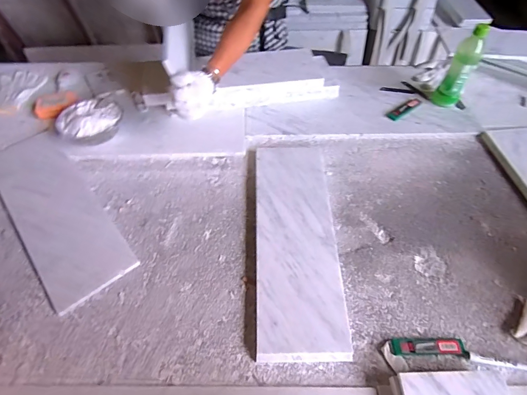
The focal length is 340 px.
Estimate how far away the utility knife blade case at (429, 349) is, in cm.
55.2
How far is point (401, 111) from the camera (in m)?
0.919
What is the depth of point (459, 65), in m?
0.843
